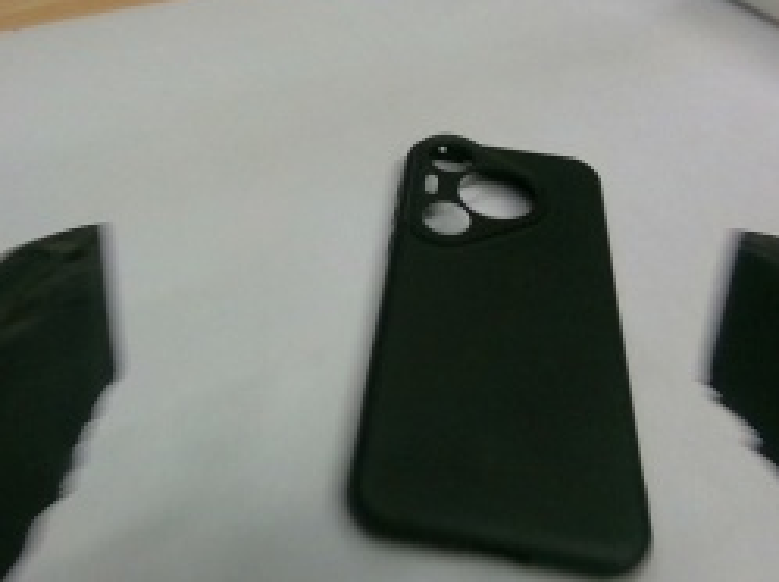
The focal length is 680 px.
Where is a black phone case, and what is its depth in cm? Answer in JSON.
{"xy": [498, 364], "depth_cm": 20.6}
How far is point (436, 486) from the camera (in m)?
0.178
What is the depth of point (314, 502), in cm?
18.2
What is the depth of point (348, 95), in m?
0.321
